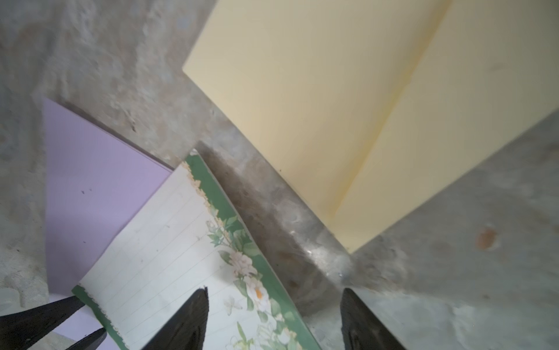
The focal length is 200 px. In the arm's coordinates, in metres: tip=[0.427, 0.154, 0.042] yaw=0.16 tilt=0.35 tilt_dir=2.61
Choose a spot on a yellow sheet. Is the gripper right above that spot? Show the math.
Yellow sheet: pixel (332, 106)
Going straight down, the gripper lands at: (271, 289)
Gap right in the picture ≈ 0.024 m
Gap up in the picture ≈ 0.082 m
Picture right, in the arm's axes = (cos(yaw), sin(yaw)) = (cos(0.16), sin(0.16)) = (0.987, 0.159)
Picture up, in the arm's axes = (-sin(yaw), cos(yaw)) = (-0.159, 0.987)
Move = gap right * picture right + gap up * picture up = 0.024 * (0.987, 0.159) + 0.082 * (-0.159, 0.987) = (0.011, 0.085) m
Target = tip + move = (0.427, 0.154) + (0.011, 0.085) = (0.438, 0.239) m
Length of the move = sqrt(0.011^2 + 0.085^2) = 0.086 m
Lined up (within 0.02 m)? 0.086 >= 0.02, so no
